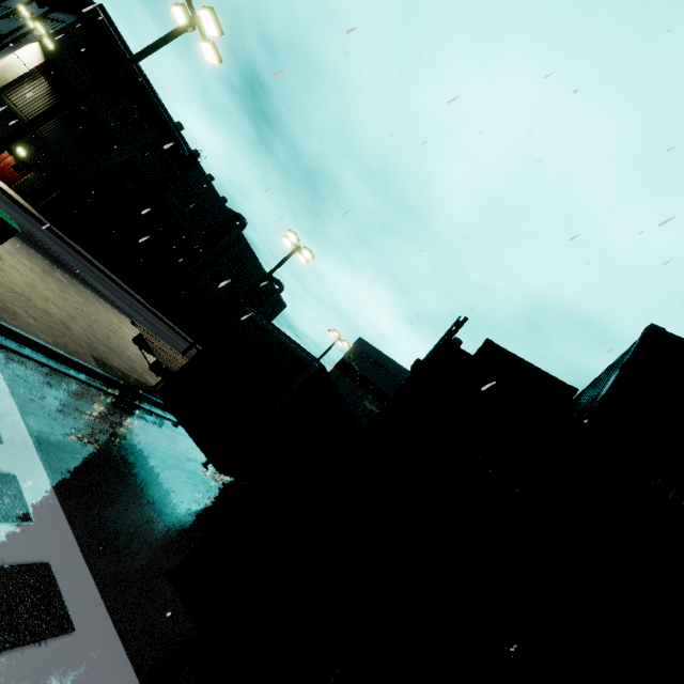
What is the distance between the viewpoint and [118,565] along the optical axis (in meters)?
4.53

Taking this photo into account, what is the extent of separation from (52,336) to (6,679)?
26.4 feet

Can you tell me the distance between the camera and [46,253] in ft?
61.1

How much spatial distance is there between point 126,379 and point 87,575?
7.43 meters

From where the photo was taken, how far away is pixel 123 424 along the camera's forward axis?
8.27 m

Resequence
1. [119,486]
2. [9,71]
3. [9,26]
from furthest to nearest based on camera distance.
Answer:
[9,26] > [9,71] > [119,486]

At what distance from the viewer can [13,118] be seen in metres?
26.2

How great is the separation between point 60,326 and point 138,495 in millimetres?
6334

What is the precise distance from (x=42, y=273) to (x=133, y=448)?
10024mm

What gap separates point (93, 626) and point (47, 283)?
13.0 meters

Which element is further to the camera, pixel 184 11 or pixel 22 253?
pixel 22 253

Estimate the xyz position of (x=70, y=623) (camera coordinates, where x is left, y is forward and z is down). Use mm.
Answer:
(2715, 3414, 2811)

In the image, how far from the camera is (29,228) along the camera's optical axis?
21.2 metres

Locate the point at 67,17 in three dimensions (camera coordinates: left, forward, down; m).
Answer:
(22.07, 27.53, -26.11)

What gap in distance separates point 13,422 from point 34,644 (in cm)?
350

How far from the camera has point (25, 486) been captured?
4.39m

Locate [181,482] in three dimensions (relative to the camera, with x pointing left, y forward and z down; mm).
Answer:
(3818, 8117, 3336)

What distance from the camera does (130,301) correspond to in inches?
1226

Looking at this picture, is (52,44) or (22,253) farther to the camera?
(52,44)

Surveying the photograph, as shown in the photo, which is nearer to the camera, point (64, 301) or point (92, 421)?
point (92, 421)

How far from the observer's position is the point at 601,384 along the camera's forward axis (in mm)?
6727

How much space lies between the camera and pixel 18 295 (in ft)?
30.0

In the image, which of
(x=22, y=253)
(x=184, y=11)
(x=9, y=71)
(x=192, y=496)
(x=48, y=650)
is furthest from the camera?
(x=9, y=71)
